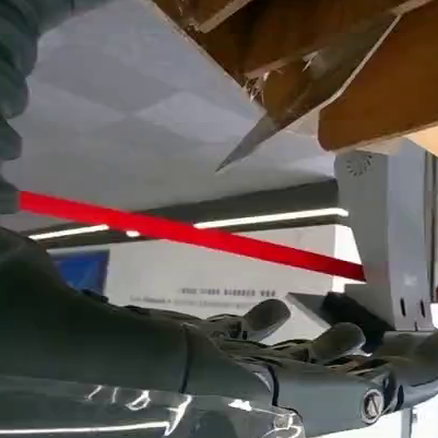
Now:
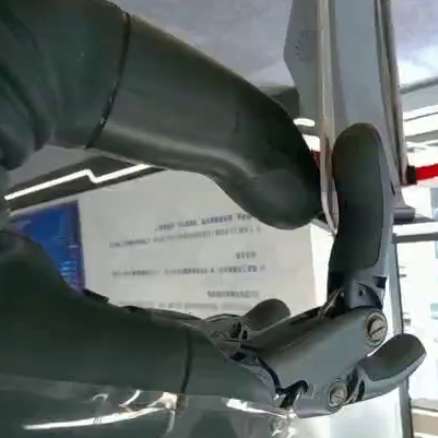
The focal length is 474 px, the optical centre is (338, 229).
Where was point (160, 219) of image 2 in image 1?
[183, 282]
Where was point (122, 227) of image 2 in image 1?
[146, 284]
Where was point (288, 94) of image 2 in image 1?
[329, 183]
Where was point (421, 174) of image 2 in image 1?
out of view
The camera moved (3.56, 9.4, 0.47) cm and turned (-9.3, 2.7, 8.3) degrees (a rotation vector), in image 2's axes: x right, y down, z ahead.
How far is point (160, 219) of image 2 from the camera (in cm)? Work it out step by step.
In image 1: (183, 282)
Lens distortion: small
With the camera's turn undone = (183, 282) rotated by (9.3, -2.7, -8.3) degrees = (163, 229)
Shift in y = 229 - 219 = 10 px
Pixels from centre = 229 - 229 = 0 px
Depth = (focal length × move down - pixels from centre × move ahead) / shift = (474 × 9.4 - 0 × 0.47) / 10 = (4455.6 - 0) / 10 = 4455.6 / 10 = 445.6 cm
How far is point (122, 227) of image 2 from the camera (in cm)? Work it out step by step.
In image 1: (146, 284)
Lens distortion: small
With the camera's turn undone = (146, 284) rotated by (9.3, -2.7, -8.3) degrees = (126, 236)
Shift in y = 236 - 227 = 9 px, too small to triangulate
Estimated depth ≈ 480.5 cm
